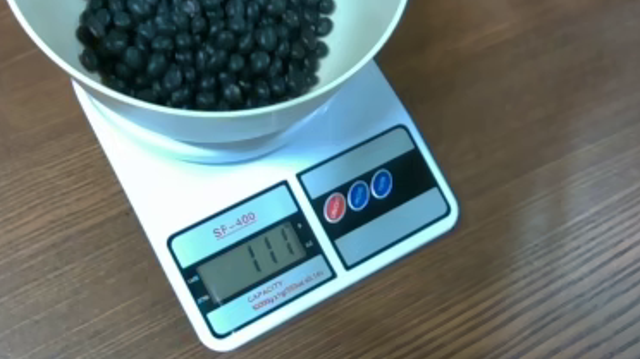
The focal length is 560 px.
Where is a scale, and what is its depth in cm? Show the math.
Pixel: (279, 213)
Edges: (141, 224), (396, 96)
Span in pixels = √((396 − 141)² + (224 − 96)²) = 285 px
True span ≈ 15.1 cm
Depth = focal length × true span / span in pixels = 560 × 15.1 / 285 = 29.7 cm
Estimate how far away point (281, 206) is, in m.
0.281
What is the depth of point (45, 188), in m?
0.291
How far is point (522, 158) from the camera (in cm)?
33.0
